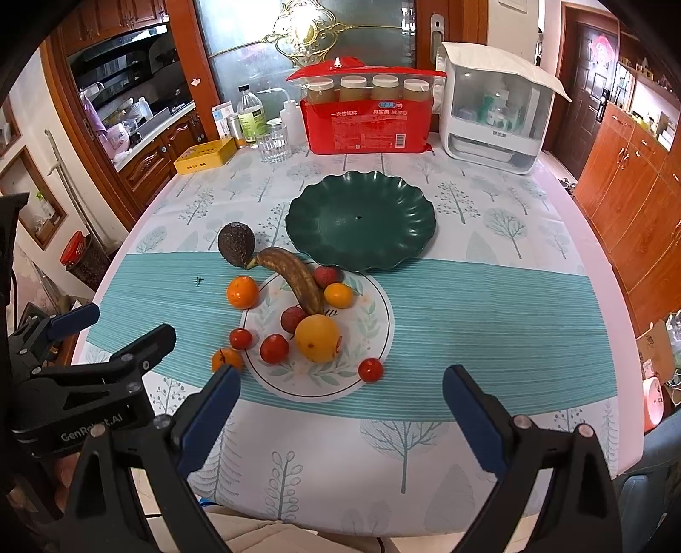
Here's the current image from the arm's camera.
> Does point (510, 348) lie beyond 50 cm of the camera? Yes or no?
no
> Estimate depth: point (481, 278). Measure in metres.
Estimated at 0.348 m.
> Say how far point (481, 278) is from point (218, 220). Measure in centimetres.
About 48.9 cm.
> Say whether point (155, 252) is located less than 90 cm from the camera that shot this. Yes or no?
yes
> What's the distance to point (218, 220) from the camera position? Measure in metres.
0.471 m or so.
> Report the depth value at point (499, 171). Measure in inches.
Close to 19.9 in.
